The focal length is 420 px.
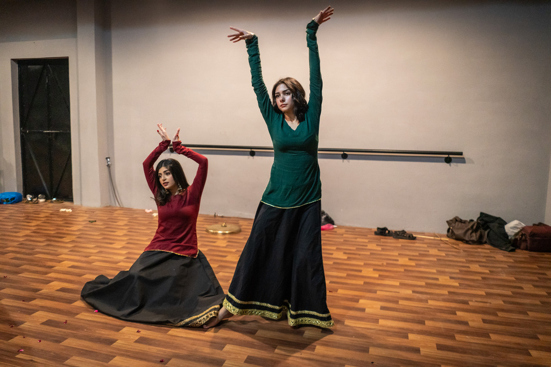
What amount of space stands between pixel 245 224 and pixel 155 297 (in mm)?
2865

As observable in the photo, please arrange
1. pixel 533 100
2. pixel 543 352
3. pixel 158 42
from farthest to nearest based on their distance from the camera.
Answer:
pixel 158 42 > pixel 533 100 > pixel 543 352

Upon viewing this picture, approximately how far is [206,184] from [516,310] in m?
4.21

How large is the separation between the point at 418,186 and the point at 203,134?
118 inches

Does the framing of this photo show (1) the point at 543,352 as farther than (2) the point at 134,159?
No

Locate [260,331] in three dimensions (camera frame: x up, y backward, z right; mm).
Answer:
(-870, -2465, -87)

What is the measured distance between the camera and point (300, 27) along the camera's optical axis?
5.42m

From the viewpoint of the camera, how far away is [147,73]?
6.12 metres

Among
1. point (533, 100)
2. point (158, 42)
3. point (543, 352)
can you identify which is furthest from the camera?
point (158, 42)

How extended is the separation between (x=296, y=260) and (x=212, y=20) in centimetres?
443

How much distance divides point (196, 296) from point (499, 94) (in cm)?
419

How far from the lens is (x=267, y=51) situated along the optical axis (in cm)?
559

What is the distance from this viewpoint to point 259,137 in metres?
5.71

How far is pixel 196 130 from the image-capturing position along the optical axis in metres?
6.00

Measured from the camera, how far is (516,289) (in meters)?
3.28

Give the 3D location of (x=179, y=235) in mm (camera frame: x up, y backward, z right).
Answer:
(-342, -2748, -626)

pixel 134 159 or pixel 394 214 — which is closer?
pixel 394 214

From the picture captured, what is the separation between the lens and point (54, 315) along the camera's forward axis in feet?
8.55

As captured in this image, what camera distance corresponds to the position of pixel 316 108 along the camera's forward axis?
234 cm

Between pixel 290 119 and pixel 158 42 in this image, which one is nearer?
pixel 290 119

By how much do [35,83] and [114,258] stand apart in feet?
13.8

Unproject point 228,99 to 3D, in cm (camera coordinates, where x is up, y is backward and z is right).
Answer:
(117, -579, -65)

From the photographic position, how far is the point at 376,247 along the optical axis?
4.46 m
